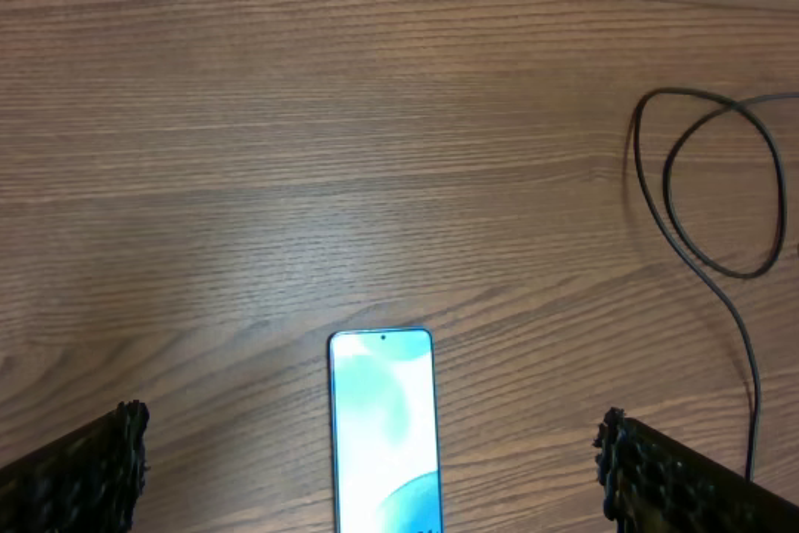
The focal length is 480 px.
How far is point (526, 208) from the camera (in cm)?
39.5
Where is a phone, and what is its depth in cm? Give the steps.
Pixel: (386, 473)
Opposite edges: (334, 434), (436, 429)
Size in pixels = sqrt((436 - 334)**2 + (434 - 429)**2) = 102 px
Actual size ~ 7.3 cm
Distance = focal length * actual size / size in pixels = 480 * 7.3 / 102 = 34.4 cm
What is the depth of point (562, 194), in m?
0.408
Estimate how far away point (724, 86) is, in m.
0.483
